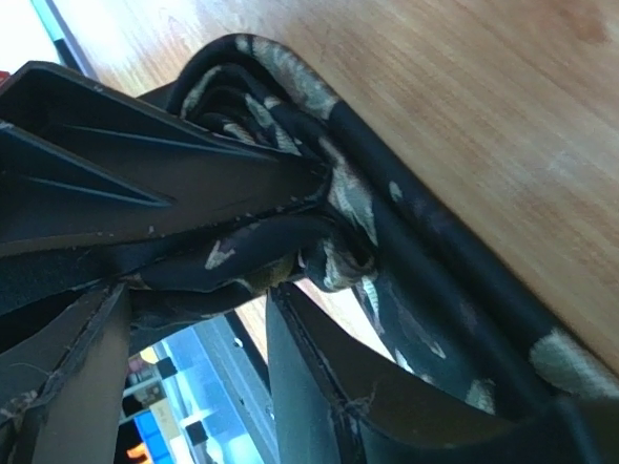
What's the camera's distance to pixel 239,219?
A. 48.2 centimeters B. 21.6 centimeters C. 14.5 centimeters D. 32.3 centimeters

C.

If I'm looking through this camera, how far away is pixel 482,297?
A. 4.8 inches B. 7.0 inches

A.

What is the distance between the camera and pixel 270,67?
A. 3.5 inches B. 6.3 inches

B.

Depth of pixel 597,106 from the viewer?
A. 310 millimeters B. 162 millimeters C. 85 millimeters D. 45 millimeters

C.

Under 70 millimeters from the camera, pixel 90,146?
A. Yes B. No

B.

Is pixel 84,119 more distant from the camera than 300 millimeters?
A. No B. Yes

A.

